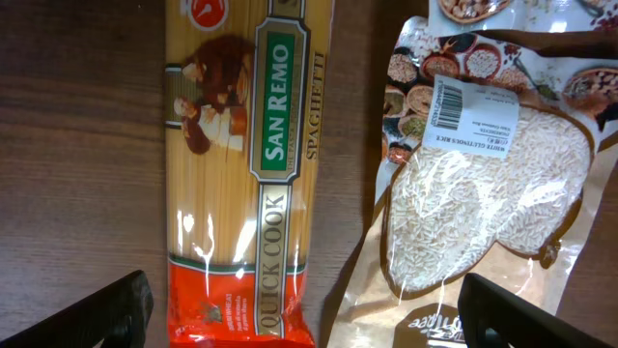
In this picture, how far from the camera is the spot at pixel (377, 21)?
181 millimeters
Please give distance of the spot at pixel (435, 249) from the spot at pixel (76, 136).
228 millimeters
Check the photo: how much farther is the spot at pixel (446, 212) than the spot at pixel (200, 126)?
32 millimeters
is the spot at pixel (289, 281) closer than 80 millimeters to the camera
nope
